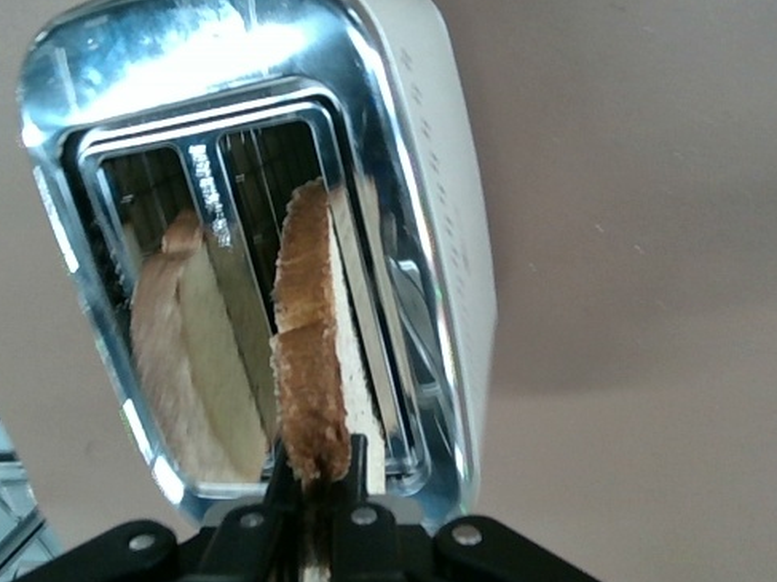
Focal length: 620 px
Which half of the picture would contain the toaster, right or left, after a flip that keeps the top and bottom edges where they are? right
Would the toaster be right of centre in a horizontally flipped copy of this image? yes
